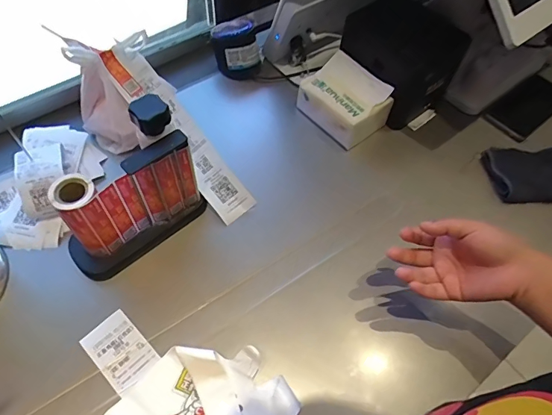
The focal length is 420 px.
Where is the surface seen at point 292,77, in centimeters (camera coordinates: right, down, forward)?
(2.9, -22.4, 71.7)

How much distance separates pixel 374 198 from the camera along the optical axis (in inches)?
26.71

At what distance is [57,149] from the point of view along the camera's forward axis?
0.55 meters

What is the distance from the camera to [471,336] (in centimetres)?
50.4

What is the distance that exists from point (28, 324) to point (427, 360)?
1.528 ft

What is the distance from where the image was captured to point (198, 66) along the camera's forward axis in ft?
2.51

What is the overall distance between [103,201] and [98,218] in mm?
23

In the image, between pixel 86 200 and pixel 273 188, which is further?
pixel 273 188

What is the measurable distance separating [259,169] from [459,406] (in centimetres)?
53.4

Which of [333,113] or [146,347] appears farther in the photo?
[333,113]

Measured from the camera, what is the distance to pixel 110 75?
1.826ft

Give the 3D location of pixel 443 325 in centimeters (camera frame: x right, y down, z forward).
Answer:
(20.6, 14.6, 51.3)

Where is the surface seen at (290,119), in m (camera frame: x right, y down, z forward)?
(0.024, -0.147, 0.699)

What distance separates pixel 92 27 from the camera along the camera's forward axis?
6.015 ft

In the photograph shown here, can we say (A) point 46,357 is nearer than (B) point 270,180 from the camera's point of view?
Yes

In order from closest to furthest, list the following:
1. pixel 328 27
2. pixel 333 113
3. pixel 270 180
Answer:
pixel 333 113 < pixel 328 27 < pixel 270 180

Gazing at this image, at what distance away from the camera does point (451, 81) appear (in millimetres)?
659

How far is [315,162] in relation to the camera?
69.6 cm

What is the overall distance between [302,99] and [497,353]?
0.44 m

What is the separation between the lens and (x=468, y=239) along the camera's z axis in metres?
0.42

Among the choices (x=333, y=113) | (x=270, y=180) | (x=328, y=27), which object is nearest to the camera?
(x=333, y=113)

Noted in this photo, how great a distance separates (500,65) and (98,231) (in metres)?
0.62

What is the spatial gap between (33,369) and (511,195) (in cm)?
65.1
